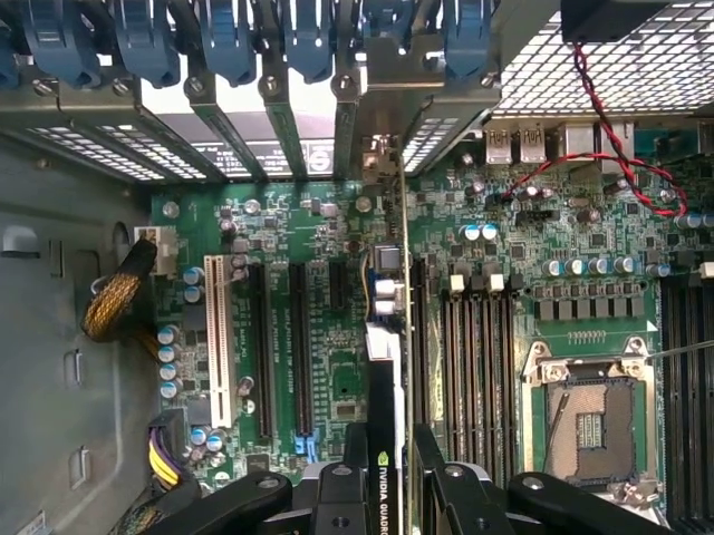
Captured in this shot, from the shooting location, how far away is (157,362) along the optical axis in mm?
227

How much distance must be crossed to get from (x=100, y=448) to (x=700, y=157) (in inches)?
12.59

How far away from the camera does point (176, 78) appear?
0.116 m

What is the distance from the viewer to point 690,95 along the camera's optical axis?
0.185m

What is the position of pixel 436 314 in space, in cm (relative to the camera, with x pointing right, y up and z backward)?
(4.3, -2.3, -23.6)

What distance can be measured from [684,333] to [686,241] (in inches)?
2.05

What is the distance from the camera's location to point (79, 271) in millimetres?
175

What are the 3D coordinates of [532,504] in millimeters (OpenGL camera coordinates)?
(36, -47, -88)

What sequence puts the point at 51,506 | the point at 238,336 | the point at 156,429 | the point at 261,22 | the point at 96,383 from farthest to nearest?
the point at 238,336, the point at 156,429, the point at 96,383, the point at 51,506, the point at 261,22

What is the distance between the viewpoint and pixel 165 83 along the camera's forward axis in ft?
0.377

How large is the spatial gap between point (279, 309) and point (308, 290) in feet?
0.060

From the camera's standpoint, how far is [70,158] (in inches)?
6.43

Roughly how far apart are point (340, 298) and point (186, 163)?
0.323 feet

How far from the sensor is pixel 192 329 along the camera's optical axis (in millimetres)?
225

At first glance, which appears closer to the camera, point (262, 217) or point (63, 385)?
point (63, 385)

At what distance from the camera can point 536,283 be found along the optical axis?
240 millimetres

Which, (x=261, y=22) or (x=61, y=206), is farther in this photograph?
(x=61, y=206)
